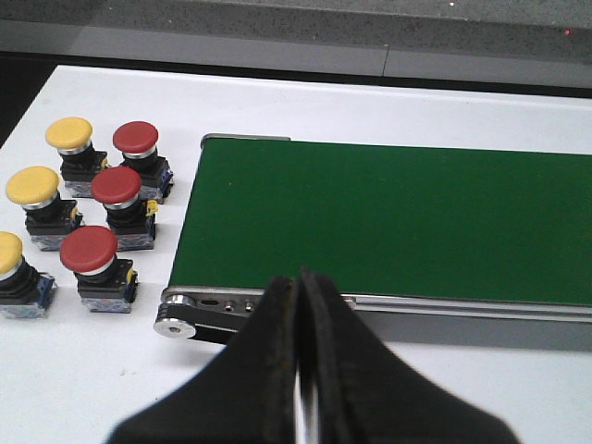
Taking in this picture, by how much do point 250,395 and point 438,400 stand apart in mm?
27

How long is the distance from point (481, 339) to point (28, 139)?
0.486 metres

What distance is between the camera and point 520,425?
1.056 feet

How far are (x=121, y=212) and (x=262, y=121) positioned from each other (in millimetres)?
213

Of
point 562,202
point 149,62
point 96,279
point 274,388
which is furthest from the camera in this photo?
point 149,62

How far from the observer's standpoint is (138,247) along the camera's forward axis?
15.84 inches

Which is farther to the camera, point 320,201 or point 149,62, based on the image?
point 149,62

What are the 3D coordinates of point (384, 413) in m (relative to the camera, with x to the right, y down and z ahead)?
(0.012, 0.028, 0.060)

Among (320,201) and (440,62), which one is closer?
(320,201)

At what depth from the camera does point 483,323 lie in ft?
1.219

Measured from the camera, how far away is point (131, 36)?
55.0cm

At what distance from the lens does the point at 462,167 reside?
390mm

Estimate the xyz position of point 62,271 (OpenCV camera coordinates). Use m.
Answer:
(-0.200, 0.060, 0.389)

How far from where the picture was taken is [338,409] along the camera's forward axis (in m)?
0.065

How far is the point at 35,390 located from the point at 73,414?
3.5 centimetres

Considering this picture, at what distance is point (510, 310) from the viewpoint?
311 mm

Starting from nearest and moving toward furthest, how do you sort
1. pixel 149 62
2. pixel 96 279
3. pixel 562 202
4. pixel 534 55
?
pixel 96 279 → pixel 562 202 → pixel 534 55 → pixel 149 62

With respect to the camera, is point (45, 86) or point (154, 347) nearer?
point (154, 347)

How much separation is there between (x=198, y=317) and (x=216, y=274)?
1.30 inches

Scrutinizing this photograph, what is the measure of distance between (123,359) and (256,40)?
0.374 metres

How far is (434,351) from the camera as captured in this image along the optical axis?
1.166ft

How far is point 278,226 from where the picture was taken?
1.130 feet

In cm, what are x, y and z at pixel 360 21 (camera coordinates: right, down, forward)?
(7.0, -19.9, 50.6)
